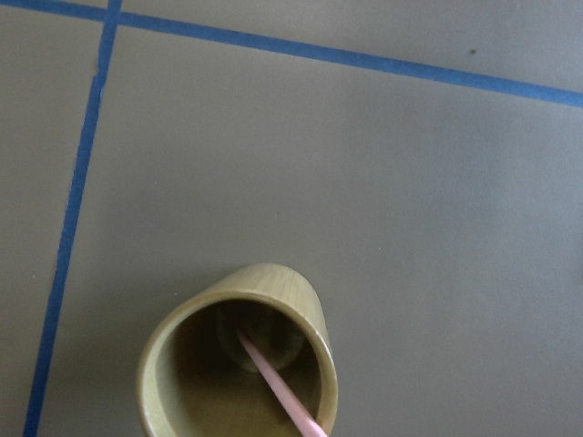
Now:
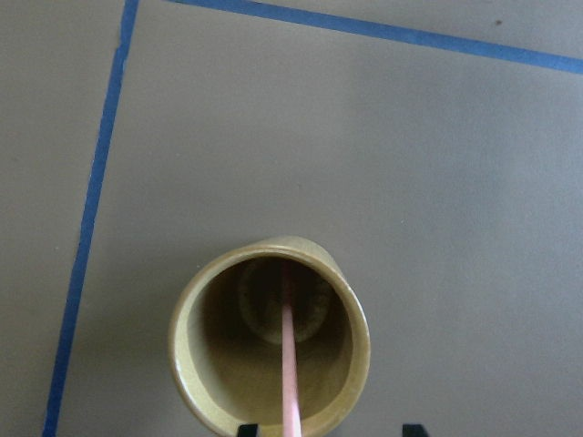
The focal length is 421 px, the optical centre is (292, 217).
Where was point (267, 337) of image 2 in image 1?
[245, 365]
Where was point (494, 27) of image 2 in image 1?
[468, 56]
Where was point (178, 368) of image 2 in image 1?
[145, 413]
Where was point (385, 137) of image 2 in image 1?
[362, 165]
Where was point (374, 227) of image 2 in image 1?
[352, 254]
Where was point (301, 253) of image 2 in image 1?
[270, 297]
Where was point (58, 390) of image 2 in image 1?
[35, 420]
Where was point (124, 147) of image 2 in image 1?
[101, 175]
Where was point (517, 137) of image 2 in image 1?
[492, 165]
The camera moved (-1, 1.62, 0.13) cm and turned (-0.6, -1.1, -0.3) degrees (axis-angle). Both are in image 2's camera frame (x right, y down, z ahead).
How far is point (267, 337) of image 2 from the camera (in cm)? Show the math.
Same point in image 1: (245, 365)
Lens distortion: small
Corrected for the turn = (245, 365) rotated by (0.6, 1.1, 0.3) degrees = (253, 360)
Disparity in y = 360 − 337 = 23 px
Pixels from centre = 360 − 217 = 143 px
Depth = (focal length × move down − pixels from centre × move ahead) ÷ disparity = (421 × 1.62 − 143 × 0.13) ÷ 23 = (682.02 − 18.59) ÷ 23 = 663.43 ÷ 23 = 28.8 cm
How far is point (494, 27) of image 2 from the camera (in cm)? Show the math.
Same point in image 1: (468, 56)
Lens distortion: small
Corrected for the turn = (468, 56) rotated by (0.6, 1.1, 0.3) degrees = (479, 51)
Disparity in y = 51 − 27 = 24 px
Pixels from centre = 51 − 217 = -166 px
Depth = (focal length × move down − pixels from centre × move ahead) ÷ disparity = (421 × 1.62 − (-166) × 0.13) ÷ 24 = (682.02 − (-21.58)) ÷ 24 = 703.6 ÷ 24 = 29.3 cm
